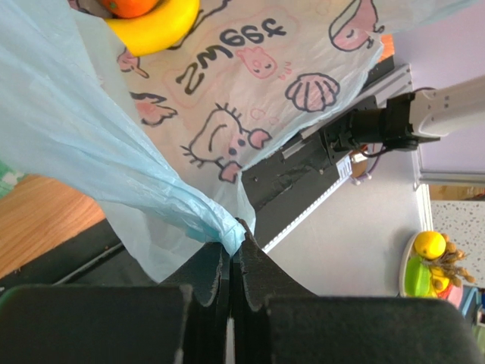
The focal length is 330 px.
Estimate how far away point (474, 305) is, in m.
3.206
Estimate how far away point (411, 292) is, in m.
0.765
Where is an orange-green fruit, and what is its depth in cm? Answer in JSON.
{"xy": [429, 246], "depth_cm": 78.4}
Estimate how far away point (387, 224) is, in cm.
74.9
